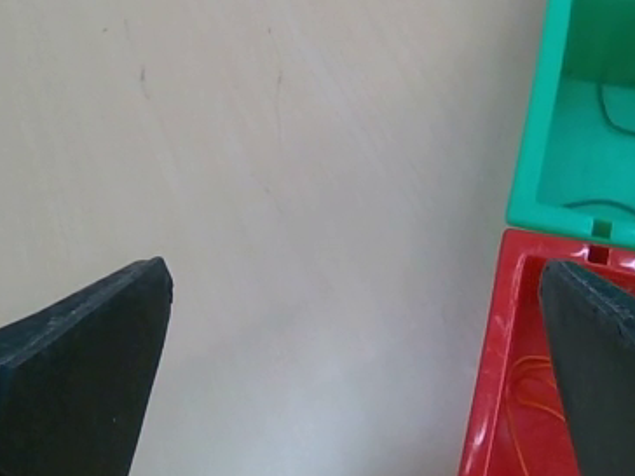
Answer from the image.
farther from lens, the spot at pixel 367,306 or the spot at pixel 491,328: the spot at pixel 367,306
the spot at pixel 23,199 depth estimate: 0.377 m
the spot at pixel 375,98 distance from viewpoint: 0.354 m
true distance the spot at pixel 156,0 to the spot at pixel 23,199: 0.135 m
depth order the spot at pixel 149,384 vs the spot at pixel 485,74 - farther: the spot at pixel 485,74
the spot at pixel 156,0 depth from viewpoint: 0.400 m
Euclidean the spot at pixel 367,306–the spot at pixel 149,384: 0.187 m
